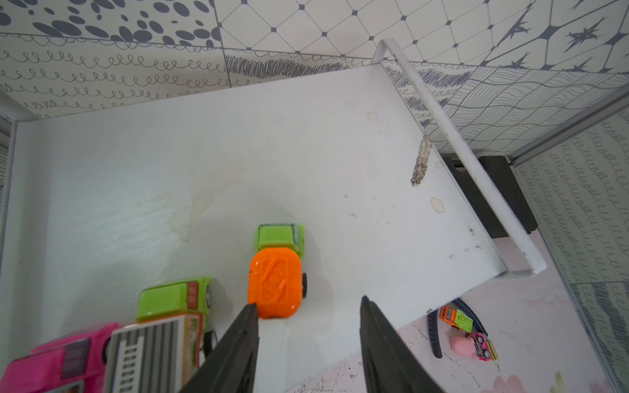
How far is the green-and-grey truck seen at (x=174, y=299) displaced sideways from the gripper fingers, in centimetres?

Left by 6.0 centimetres.

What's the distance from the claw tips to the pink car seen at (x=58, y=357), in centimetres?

10.0 centimetres.

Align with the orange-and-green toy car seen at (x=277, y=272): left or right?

Left.

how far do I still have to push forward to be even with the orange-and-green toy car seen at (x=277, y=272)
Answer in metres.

0.013 metres.

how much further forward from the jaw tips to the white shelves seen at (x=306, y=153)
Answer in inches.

4.0 inches.

